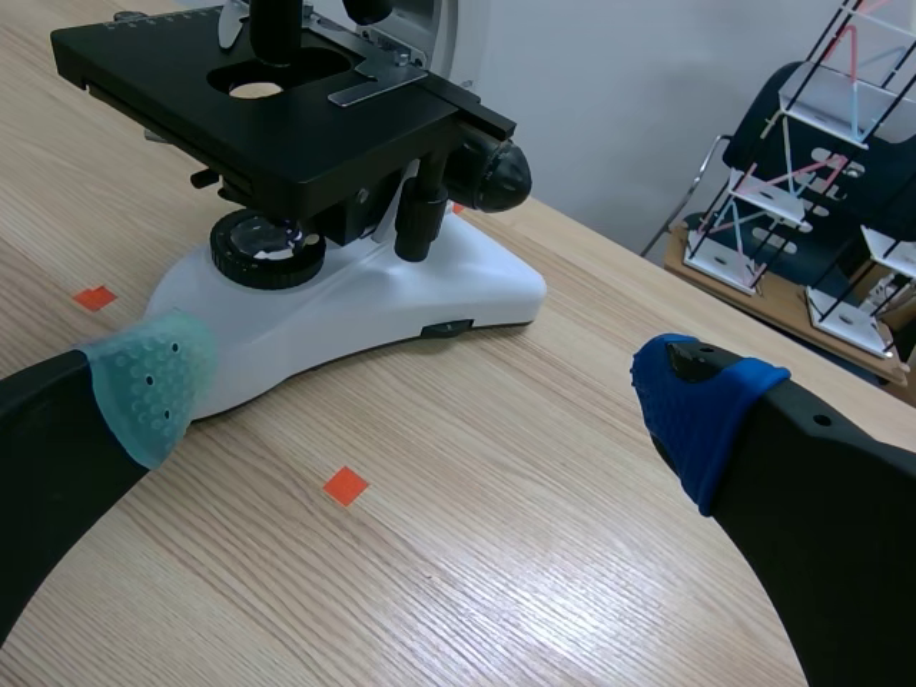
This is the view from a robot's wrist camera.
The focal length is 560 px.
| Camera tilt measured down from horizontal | 45° |
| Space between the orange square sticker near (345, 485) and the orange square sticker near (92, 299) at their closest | 19.5 centimeters |
